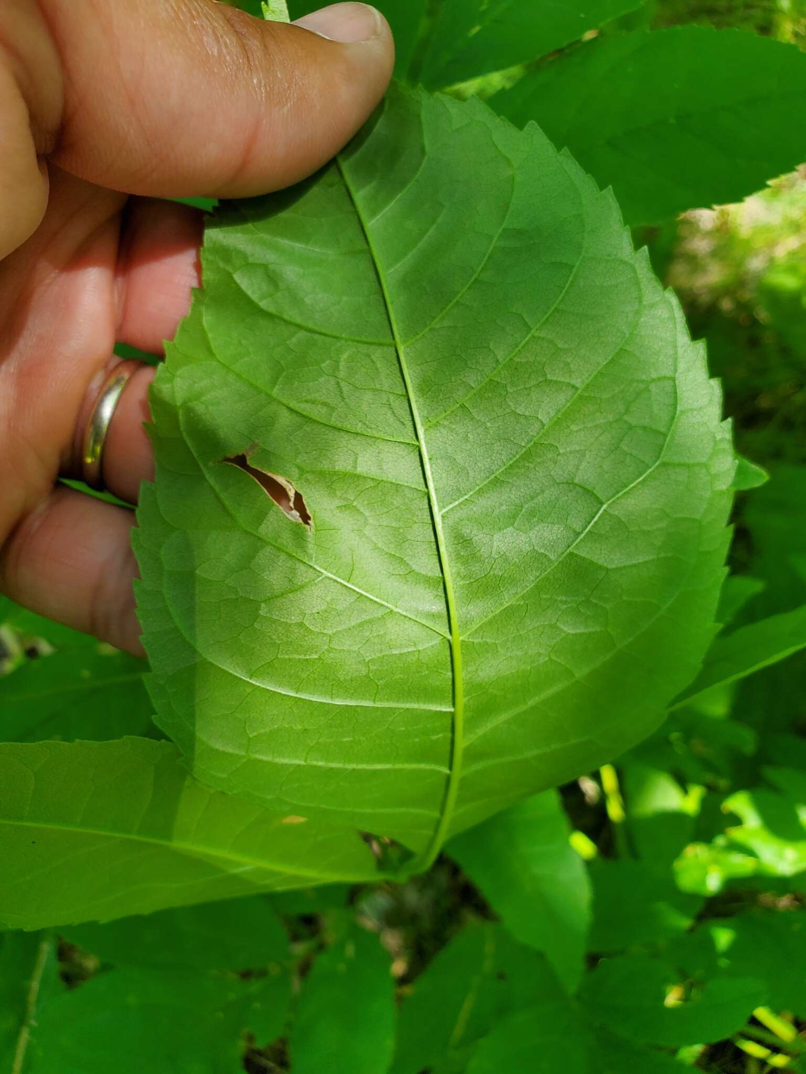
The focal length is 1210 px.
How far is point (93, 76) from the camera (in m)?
0.16
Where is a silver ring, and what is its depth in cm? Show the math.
Pixel: (103, 421)
Edge pixels: (85, 482), (127, 359)
Apparent size = √((127 − 85)² + (482 − 359)²) = 130 px
True size ≈ 2.2 cm
Depth = focal length × true size ÷ apparent size = 1210 × 2.2 ÷ 130 = 20.5 cm
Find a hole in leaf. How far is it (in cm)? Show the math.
Pixel: (275, 490)
Edge pixels: (232, 455), (310, 520)
Apparent size = √((310 − 232)² + (520 − 455)²) = 102 px
True size ≈ 1.4 cm
Depth = focal length × true size ÷ apparent size = 1210 × 1.4 ÷ 102 = 16.6 cm
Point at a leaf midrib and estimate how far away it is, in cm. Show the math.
Pixel: (444, 563)
Edge pixels: (337, 160), (438, 853)
Apparent size = √((438 − 337)² + (853 − 160)²) = 700 px
True size ≈ 9.6 cm
Depth = focal length × true size ÷ apparent size = 1210 × 9.6 ÷ 700 = 16.6 cm
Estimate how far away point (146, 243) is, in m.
0.19
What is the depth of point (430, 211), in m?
0.15
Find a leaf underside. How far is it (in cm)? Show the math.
Pixel: (427, 486)
Edge pixels: (368, 852), (480, 105)
Apparent size = √((480 − 368)² + (852 − 105)²) = 755 px
True size ≈ 9.8 cm
Depth = focal length × true size ÷ apparent size = 1210 × 9.8 ÷ 755 = 15.7 cm
